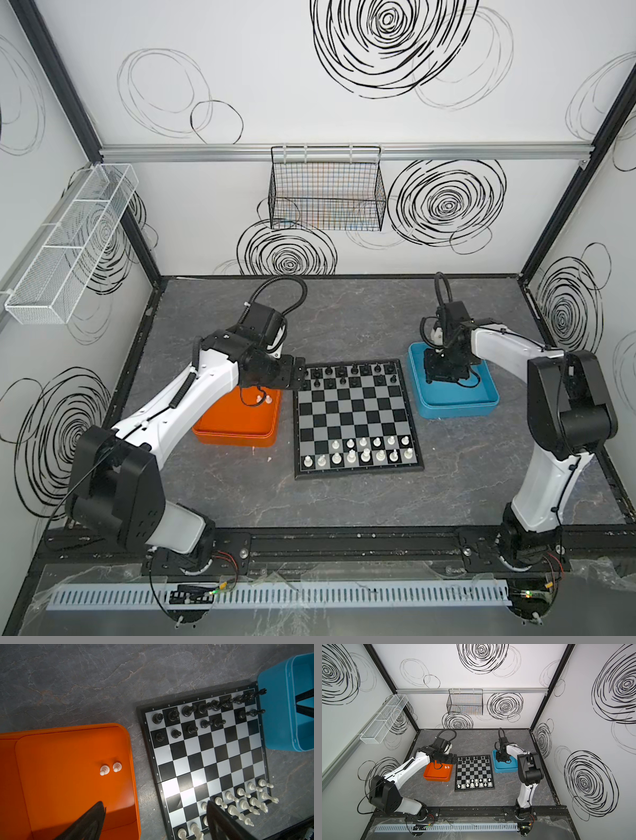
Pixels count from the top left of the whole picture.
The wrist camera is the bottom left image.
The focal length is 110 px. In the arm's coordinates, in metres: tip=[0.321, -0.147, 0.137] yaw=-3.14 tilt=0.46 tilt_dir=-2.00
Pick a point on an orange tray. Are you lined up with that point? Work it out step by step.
Orange tray: at (59, 771)
Where the gripper would land: (141, 767)
Offset right in the image: about -0.142 m
Offset up in the image: about 0.001 m
Image right, in the arm's axes = (cos(yaw), sin(yaw)) = (cos(-3.14), sin(-3.14)) = (-1.000, -0.002)
Image up, in the arm's axes = (-sin(yaw), cos(yaw)) = (0.002, -1.000)
Move = offset right * image right + offset up * image up = -0.142 * (-1.000, -0.002) + 0.001 * (0.002, -1.000) = (0.142, -0.001) m
Target = tip + move = (0.321, -0.147) + (0.142, -0.001) = (0.463, -0.148) m
Length of the move = sqrt(0.142^2 + (-0.001)^2) = 0.142 m
Lined up (within 0.02 m)? 0.142 >= 0.02, so no
